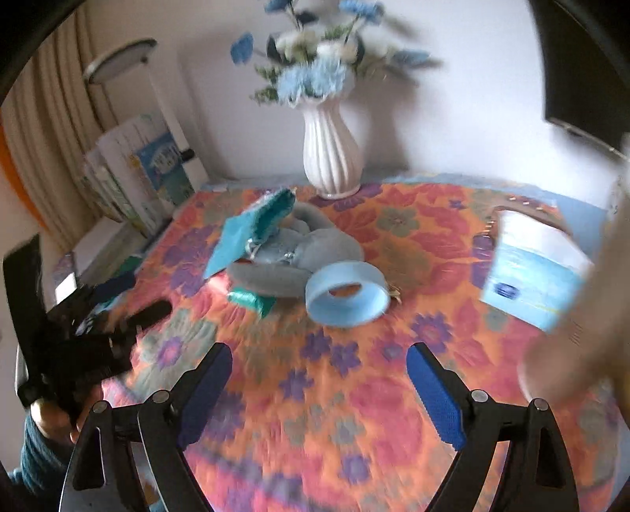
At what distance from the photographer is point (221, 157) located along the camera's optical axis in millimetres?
520

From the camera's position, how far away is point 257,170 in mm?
524

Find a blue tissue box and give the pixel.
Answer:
[535, 275]

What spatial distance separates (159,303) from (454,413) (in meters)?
0.205

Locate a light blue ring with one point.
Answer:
(347, 295)

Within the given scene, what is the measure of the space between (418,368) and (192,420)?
9.2 centimetres

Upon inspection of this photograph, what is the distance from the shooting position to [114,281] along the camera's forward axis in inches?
7.52

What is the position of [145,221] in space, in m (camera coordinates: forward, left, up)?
(0.482, 0.430, 0.144)

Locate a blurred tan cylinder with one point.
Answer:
(582,315)

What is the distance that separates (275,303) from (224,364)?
6.17 inches

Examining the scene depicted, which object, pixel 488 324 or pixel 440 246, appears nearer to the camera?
pixel 488 324

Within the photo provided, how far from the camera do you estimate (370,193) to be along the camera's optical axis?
360 mm

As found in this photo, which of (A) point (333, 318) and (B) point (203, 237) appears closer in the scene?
(A) point (333, 318)

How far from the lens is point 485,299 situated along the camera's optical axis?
0.188 metres

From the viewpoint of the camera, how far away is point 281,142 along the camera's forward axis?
45.2 centimetres

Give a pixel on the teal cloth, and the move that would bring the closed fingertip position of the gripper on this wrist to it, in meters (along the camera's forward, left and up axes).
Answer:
(252,228), offset (0.074, 0.058, 0.081)

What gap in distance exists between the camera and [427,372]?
3.34 inches

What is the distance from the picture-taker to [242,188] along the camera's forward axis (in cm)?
47.5

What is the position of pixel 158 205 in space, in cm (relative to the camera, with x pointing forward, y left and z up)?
(49.5, 40.3, 18.7)

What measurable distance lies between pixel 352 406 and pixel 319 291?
0.093 meters

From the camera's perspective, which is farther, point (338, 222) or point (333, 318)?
point (338, 222)
